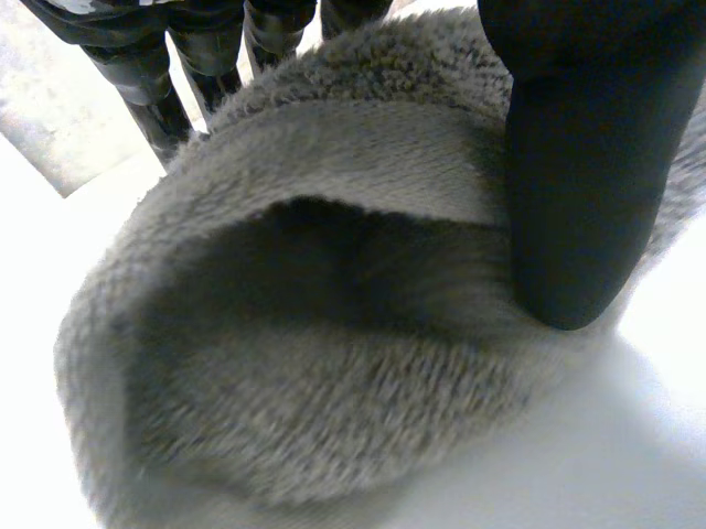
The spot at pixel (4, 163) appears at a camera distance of 55.7 cm.
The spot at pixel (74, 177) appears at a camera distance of 63.5 cm.
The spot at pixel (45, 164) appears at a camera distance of 61.7 cm.
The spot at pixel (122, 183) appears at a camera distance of 53.0 cm.
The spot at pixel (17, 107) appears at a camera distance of 57.7 cm.
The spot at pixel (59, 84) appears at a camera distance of 57.4 cm.
